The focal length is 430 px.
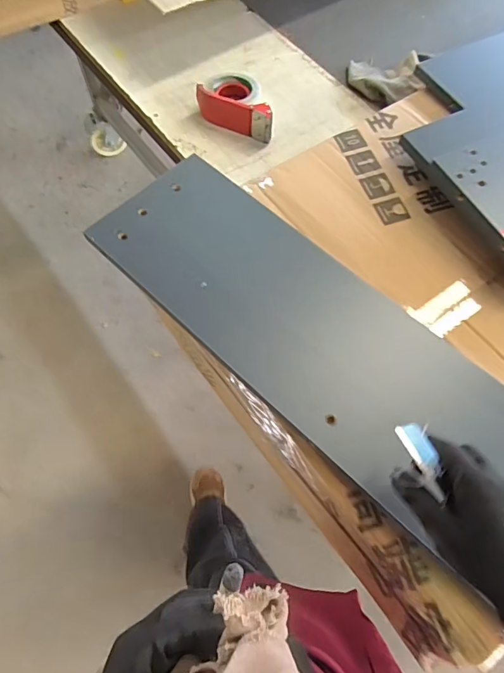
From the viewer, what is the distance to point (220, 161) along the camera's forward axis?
30.73 inches

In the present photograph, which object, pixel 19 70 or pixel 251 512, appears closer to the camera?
pixel 251 512

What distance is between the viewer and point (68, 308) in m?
1.388

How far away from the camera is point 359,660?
0.465 meters

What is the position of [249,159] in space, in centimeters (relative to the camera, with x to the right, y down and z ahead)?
(-0.4, -32.7, 79.5)

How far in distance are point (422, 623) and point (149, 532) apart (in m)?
0.950

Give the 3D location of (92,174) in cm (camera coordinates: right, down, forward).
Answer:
(-58.8, -59.8, 159.2)

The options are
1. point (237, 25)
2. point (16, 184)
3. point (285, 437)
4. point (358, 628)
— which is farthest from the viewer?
point (16, 184)

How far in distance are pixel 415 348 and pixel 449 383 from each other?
0.055m

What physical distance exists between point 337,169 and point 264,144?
0.238 metres

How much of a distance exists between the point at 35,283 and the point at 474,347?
1.348 metres

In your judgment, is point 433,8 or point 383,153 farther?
point 433,8

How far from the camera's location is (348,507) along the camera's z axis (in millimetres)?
450

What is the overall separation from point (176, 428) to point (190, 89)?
87.1 centimetres

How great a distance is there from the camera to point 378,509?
449 millimetres

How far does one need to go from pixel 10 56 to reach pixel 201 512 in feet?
6.186

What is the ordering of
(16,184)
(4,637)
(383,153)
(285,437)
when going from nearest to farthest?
(285,437) < (383,153) < (4,637) < (16,184)

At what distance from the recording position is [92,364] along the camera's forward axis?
132.9cm

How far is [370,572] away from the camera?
44.8cm

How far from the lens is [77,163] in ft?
5.259

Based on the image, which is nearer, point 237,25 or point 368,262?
point 368,262

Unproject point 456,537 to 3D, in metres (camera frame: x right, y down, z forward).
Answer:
(0.149, 0.147, 0.315)

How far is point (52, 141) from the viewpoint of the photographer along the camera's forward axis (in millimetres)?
1612
